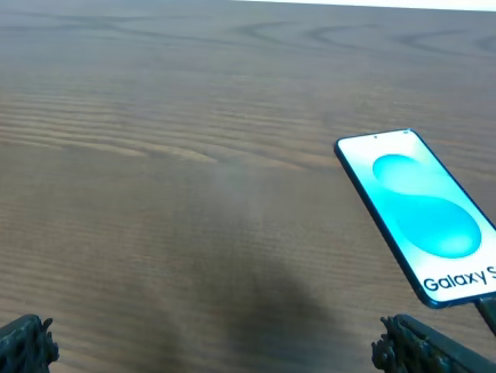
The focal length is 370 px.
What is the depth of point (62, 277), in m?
0.244
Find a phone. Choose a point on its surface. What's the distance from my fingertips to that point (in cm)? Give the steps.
Where the fingertips would meet: at (206, 338), depth ≈ 9.5 cm
Phone: at (463, 267), depth ≈ 23.6 cm
Ahead = object depth - fingertip depth = 23.6 - 9.5 = 14.1 cm
Right of the fingertips ≈ 16.3 cm
Down from the fingertips ≈ 0.5 cm
Straight-line distance = √(ahead² + right² + down²) = √(14.1² + 16.3² + 0.5²) = 21.6 cm
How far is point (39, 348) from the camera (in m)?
0.096
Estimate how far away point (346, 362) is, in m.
0.206
